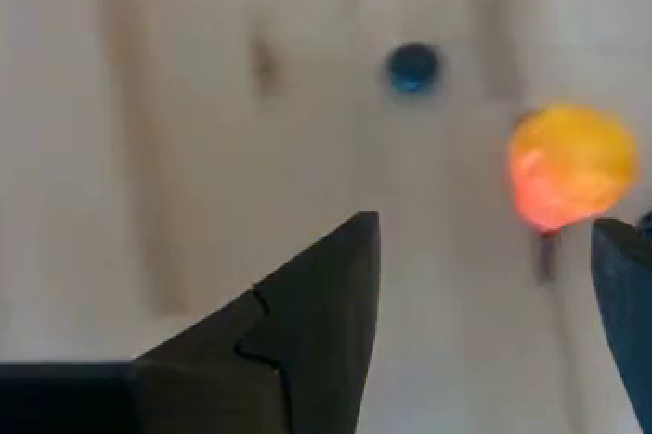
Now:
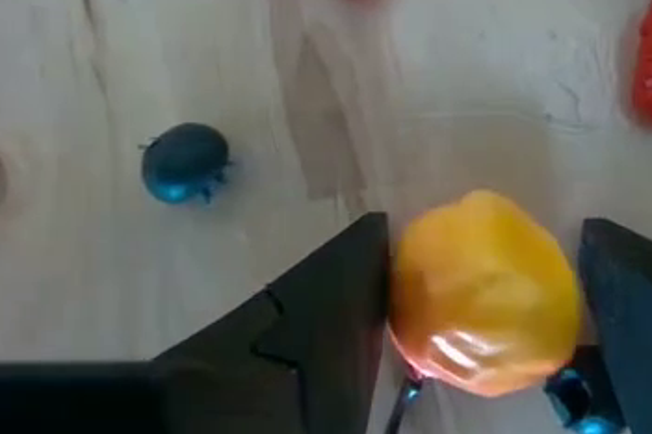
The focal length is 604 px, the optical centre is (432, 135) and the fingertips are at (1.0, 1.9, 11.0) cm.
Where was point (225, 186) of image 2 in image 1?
[434, 84]
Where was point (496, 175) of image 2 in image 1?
[614, 92]
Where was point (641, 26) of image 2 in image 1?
out of view
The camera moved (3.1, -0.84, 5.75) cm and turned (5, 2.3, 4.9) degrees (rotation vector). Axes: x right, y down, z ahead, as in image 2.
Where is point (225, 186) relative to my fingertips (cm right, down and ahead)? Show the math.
In image 1: (434, 84)
Lens distortion: small
Without the rotation = (434, 84) rotated by (-5, -2.3, -4.9) degrees = (408, 138)
Shift in x = 408 - 225 = 183 px
Pixels from centre = 408 - 432 = -24 px
Depth = (focal length × move right - pixels from centre × move ahead) / shift = (604 × 3.1 - (-24) × 5.75) / 183 = (1872.4 - (-138)) / 183 = 2010.4 / 183 = 11.0 cm
Right of the camera = (x - centre x) × depth / focal length = (225 - 432) × 11.0 / 604 = -3.8 cm
Down from the camera = (y - centre y) × depth / focal length = (186 - 135) × 11.0 / 604 = 0.9 cm
Offset = (right, down, depth) - fingertips = (-3.8, 0.9, 11.0) - (1.0, 1.9, 11.0) = (-4.8, -1.0, 0.0) cm
Between the fingers? maybe
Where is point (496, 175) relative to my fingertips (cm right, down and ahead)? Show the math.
In image 1: (614, 92)
Lens distortion: small
Without the rotation = (614, 92) rotated by (-5, -2.3, -4.9) degrees = (585, 131)
Shift in x = 585 - 496 = 89 px
Pixels from centre = 585 - 432 = 153 px
Depth = (focal length × move right - pixels from centre × move ahead) / shift = (604 × 3.1 - 153 × 5.75) / 89 = (1872.4 - 879.75) / 89 = 992.65 / 89 = 11.2 cm
Right of the camera = (x - centre x) × depth / focal length = (496 - 432) × 11.2 / 604 = 1.2 cm
Down from the camera = (y - centre y) × depth / focal length = (175 - 135) × 11.2 / 604 = 0.7 cm
Offset = (right, down, depth) - fingertips = (1.2, 0.7, 11.2) - (1.0, 1.9, 11.0) = (0.2, -1.2, 0.2) cm
Between the fingers? maybe
